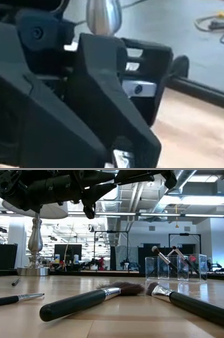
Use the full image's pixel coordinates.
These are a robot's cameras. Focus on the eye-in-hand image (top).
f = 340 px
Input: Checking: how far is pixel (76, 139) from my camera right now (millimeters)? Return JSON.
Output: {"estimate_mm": 110}
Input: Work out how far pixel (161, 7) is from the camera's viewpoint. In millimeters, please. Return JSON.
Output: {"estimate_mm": 3956}
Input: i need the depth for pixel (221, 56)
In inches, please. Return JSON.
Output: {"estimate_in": 110.6}
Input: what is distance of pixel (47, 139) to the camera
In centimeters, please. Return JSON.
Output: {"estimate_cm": 11.6}
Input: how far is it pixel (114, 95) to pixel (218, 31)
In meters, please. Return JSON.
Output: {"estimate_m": 3.295}
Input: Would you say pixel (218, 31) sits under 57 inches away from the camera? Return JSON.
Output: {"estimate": false}
